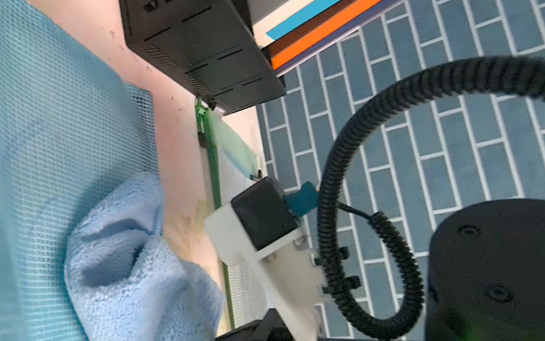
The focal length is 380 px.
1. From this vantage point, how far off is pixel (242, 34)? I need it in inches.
about 13.7 inches
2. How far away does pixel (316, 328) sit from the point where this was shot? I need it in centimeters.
about 20.0 centimeters
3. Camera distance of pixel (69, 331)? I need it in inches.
about 6.5 inches
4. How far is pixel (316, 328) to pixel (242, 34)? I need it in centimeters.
about 24.2 centimeters
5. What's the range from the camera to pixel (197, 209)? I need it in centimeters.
about 37.6 centimeters
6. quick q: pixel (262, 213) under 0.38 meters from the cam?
yes
